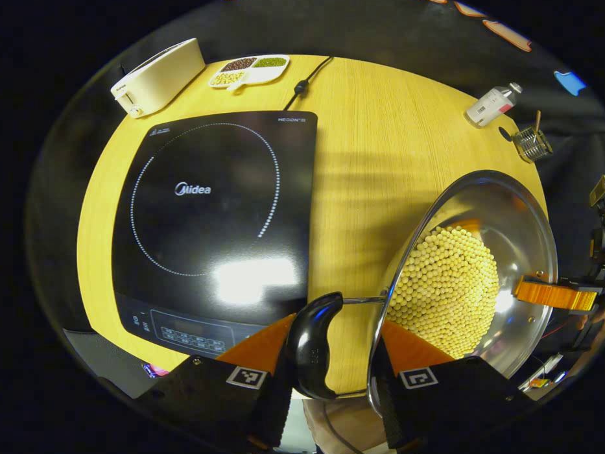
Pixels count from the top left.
- Range to the point at column 214, row 242? Answer in a sentence.
- Its depth is about 0.201 m.
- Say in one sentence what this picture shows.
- A gripper with orange fingers is at the handle of a metal pot full of small pale yellow balls, next to a black Midea cooktop on a wooden table.
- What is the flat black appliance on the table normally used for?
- It is normally used for heating pots and pans to cook food.
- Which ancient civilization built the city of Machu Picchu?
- The Inca civilization built Machu Picchu.
- How far does the camera sit from the cooktop at pixel column 211, row 216? Tell me briefly.
- Close to 0.205 m.
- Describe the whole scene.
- A light wooden table holds a black Midea cooktop on the left and a shiny metal pot of small pale yellow balls on the right, with orange gripper fingers at the pot's black handle. Along the far side are a white toaster-like box, a white divided dish with small colored contents, and a small bottle with a label. The surroundings are mostly dark, and the wide lens gives the view a rounded black border.
- How far away does the point at column 374, row 365 sit from the point where this was shot? Answer in a sentence.
- It's about 0.079 m away.
